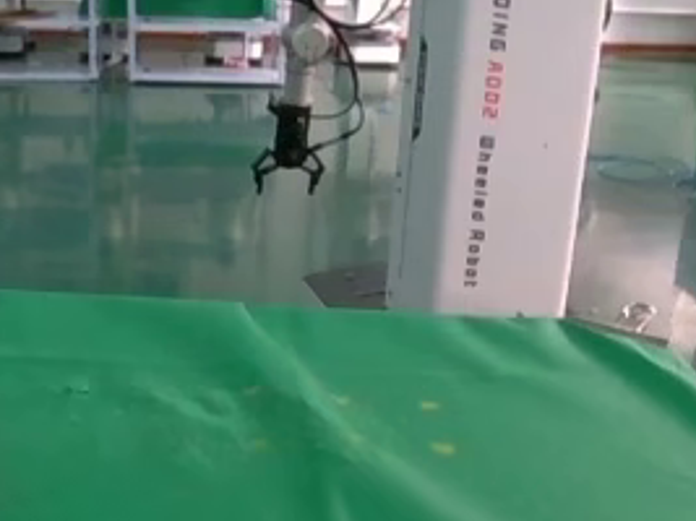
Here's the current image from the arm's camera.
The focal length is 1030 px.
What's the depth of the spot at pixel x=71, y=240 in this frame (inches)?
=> Somewhere near 125.7 in.
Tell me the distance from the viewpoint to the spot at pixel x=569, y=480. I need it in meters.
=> Depth: 0.618 m.
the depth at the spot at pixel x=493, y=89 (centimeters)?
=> The spot at pixel x=493, y=89 sits about 164.7 cm away.
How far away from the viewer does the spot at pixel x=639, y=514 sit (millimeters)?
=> Maybe 592 mm.
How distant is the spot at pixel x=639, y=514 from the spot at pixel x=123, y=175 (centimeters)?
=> Roughly 354.4 cm in a straight line.
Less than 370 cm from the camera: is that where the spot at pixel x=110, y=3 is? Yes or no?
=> No.
